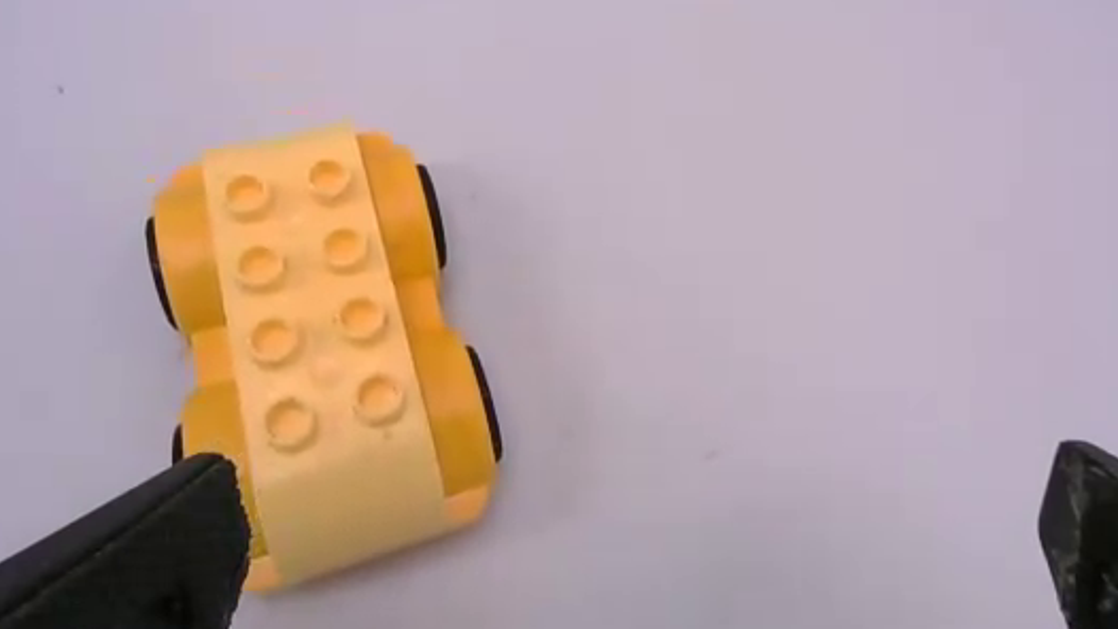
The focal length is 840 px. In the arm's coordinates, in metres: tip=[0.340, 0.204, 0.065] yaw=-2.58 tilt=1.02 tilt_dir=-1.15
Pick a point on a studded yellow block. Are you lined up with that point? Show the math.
Studded yellow block: at (294, 247)
Spot straight below the gripper: (536, 592)
Error right in the image ≈ -0.056 m
Error up in the image ≈ 0.057 m
Image right, in the arm's axes = (cos(yaw), sin(yaw)) = (cos(-2.58), sin(-2.58)) = (-0.846, -0.533)
Image up, in the arm's axes = (-sin(yaw), cos(yaw)) = (0.533, -0.846)
Move = error right × image right + error up × image up = -0.056 × (-0.846, -0.533) + 0.057 × (0.533, -0.846) = (0.078, -0.018) m
Goal = tip + move = (0.340, 0.204) + (0.078, -0.018) = (0.418, 0.186) m
Length of the move = √(0.078² + (-0.018)²) = 0.080 m
Lined up (within 0.02 m)? 0.080 ≥ 0.02, so no
